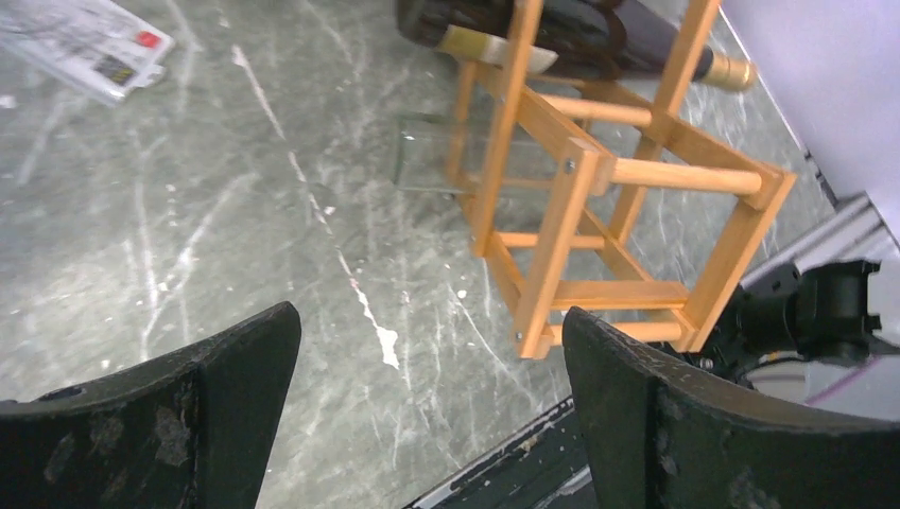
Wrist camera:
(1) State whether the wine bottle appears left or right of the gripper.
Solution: right
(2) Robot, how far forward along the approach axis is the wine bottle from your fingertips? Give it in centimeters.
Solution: 25.4 cm
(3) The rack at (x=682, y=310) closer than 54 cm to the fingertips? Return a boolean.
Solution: true
